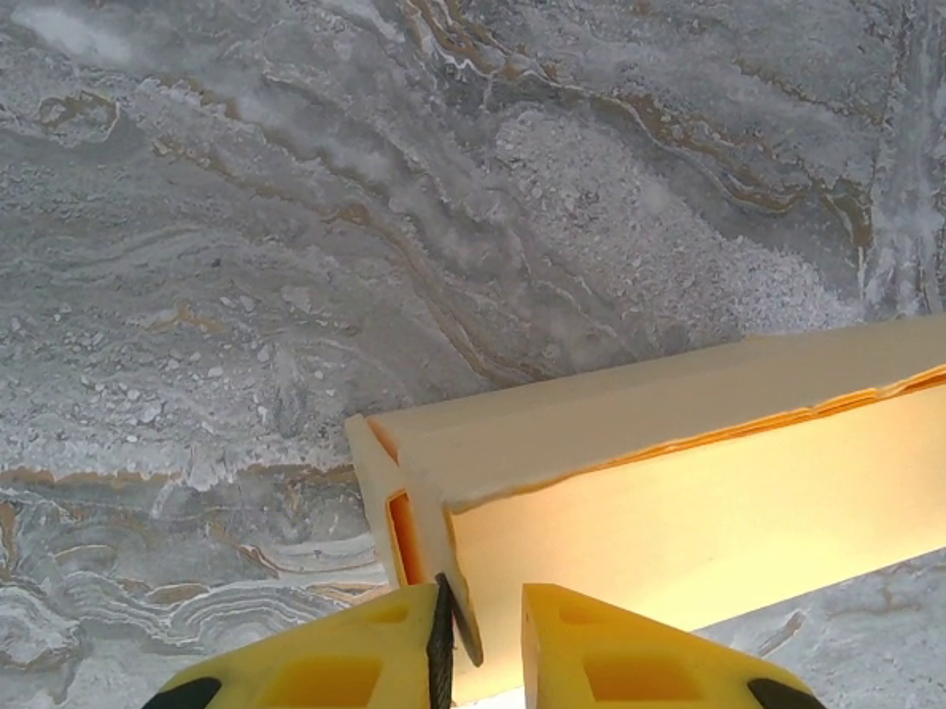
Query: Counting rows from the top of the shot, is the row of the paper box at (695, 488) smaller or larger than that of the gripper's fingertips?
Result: The row number is smaller for the paper box at (695, 488).
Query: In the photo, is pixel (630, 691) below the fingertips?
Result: Yes.
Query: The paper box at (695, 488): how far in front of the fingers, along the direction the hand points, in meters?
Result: 0.024 m.
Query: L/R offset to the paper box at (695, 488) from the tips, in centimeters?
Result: 3.8 cm right to line up with the paper box at (695, 488).
